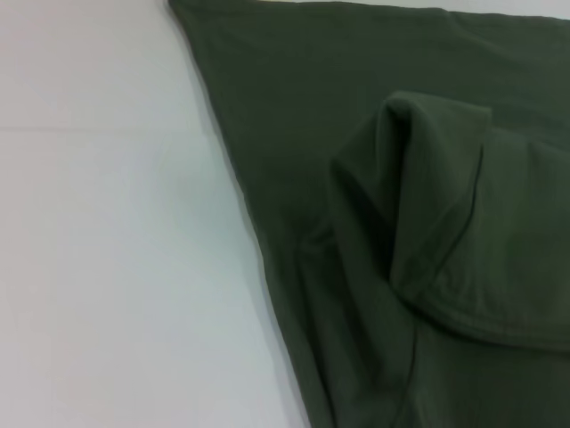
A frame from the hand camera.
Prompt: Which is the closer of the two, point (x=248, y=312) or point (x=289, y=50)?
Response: It's point (x=248, y=312).

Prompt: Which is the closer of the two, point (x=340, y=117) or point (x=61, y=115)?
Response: It's point (x=61, y=115).

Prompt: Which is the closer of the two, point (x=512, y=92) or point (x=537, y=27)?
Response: It's point (x=512, y=92).

